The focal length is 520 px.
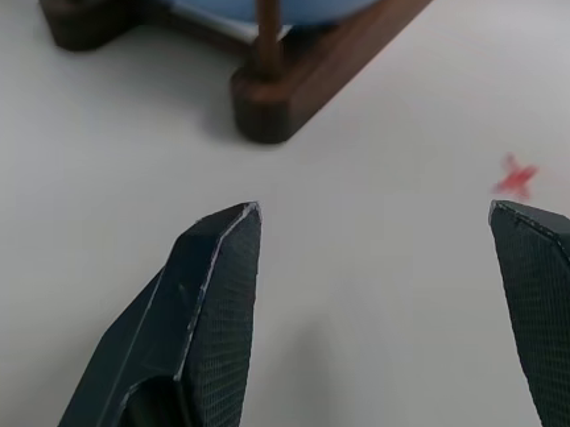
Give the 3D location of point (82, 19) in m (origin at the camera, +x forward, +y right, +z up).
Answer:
(0.195, -0.075, 0.073)

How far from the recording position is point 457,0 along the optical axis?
23.9 centimetres

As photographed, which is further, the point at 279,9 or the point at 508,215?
the point at 279,9

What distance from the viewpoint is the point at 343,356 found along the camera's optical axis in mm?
122

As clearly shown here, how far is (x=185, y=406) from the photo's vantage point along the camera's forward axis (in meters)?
0.06

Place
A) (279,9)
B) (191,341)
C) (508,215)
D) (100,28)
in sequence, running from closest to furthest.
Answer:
(191,341), (508,215), (279,9), (100,28)

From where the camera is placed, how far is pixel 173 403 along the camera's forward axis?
0.207ft

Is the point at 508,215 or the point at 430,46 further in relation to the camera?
the point at 430,46

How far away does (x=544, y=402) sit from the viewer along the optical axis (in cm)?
7.9

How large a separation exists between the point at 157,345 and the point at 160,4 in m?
0.17

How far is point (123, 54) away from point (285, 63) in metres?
0.07

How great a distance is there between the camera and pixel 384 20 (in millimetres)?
199

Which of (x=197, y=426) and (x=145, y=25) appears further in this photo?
(x=145, y=25)

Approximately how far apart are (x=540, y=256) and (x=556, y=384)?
1.9 cm

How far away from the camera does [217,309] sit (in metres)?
0.07

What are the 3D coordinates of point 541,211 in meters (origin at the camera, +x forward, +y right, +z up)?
(0.091, 0.047, 0.000)

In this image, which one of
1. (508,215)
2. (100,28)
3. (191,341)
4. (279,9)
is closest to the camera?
(191,341)

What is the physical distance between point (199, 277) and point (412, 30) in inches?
7.44

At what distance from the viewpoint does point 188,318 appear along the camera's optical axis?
2.65 inches

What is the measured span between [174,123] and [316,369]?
0.10 meters

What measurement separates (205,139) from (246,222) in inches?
3.54

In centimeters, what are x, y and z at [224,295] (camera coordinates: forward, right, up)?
(7.8, -0.9, -1.2)

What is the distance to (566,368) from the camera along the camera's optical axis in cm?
7.0
